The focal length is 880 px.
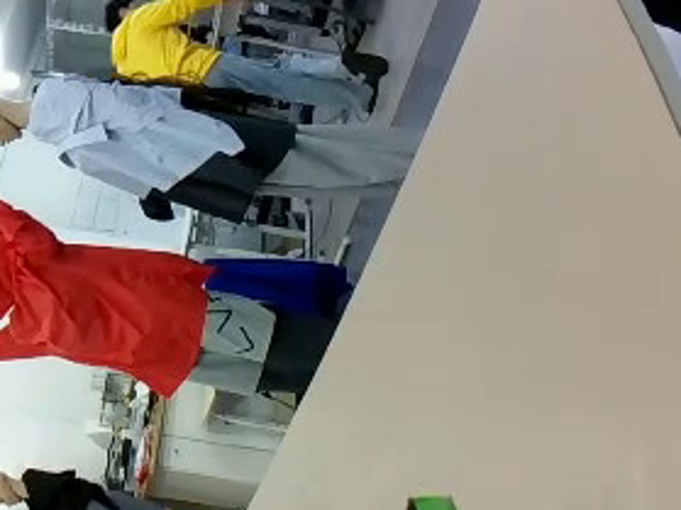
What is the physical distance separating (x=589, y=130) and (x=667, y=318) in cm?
11.4

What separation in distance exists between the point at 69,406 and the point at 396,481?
4.450 meters

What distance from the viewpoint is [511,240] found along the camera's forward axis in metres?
0.462

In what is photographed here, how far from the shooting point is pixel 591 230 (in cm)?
37.7

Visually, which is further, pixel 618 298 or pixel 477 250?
pixel 477 250

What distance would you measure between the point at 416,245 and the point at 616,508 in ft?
1.063

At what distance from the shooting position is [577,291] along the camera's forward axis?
0.381 metres

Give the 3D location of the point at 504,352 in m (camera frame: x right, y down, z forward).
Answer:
(0.084, 0.049, 0.445)

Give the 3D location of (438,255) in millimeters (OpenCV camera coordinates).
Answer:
(64, 0, 572)

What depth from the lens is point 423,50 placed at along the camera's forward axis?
359.1cm

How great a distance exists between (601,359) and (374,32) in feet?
13.397

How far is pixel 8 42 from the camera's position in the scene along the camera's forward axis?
465.0 centimetres

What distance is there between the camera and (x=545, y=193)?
16.89 inches

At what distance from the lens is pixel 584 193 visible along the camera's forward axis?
0.388 metres

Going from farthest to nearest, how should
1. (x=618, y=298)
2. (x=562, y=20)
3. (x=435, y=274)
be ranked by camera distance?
1. (x=435, y=274)
2. (x=562, y=20)
3. (x=618, y=298)

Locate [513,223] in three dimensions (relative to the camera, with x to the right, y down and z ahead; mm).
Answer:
(92, -17, 461)

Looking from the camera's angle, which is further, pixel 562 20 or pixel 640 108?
pixel 562 20

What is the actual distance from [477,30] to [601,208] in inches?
8.88

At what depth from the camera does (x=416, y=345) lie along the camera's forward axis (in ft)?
1.910

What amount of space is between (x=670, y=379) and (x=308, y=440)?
0.573 m

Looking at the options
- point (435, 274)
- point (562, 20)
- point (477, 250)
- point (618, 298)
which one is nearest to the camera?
point (618, 298)

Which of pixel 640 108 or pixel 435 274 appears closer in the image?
pixel 640 108

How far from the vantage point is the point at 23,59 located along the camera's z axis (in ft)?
15.850
